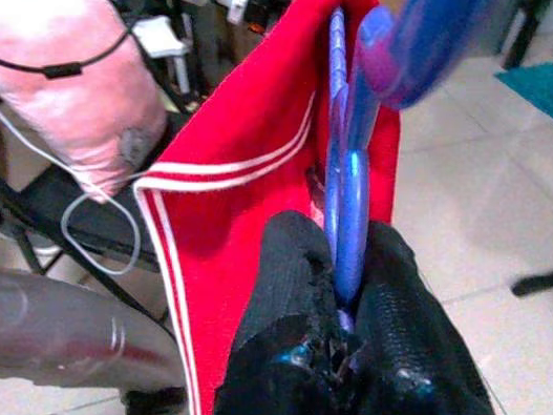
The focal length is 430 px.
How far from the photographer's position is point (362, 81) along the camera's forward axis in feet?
0.21

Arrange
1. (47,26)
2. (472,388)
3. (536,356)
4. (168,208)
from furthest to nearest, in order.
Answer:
1. (536,356)
2. (47,26)
3. (168,208)
4. (472,388)

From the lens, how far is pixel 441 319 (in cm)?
6.5

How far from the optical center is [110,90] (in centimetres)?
70.0

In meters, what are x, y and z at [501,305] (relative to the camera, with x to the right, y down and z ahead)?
(0.547, 0.239, 1.005)

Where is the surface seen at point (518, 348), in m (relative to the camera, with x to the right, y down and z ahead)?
(0.551, 0.320, 0.936)

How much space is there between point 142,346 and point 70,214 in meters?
0.34

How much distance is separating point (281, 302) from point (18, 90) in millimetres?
708

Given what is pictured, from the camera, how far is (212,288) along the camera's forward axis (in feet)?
0.44

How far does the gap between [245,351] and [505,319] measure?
43.24 inches

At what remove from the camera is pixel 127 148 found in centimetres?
75.5

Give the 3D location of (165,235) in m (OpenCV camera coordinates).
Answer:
(-0.031, 0.008, 0.121)

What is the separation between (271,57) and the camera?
0.421 feet

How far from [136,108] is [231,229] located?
0.69 metres

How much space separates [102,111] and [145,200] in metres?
0.65

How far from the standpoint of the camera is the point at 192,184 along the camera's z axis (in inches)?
4.62

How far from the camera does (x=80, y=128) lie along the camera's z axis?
2.254ft

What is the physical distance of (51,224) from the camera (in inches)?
28.61

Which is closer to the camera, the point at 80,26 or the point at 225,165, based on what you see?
the point at 225,165

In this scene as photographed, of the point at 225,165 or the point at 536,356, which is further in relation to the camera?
the point at 536,356

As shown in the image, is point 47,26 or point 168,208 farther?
point 47,26

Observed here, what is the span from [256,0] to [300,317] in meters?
0.32

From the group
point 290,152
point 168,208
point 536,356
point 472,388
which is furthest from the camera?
point 536,356
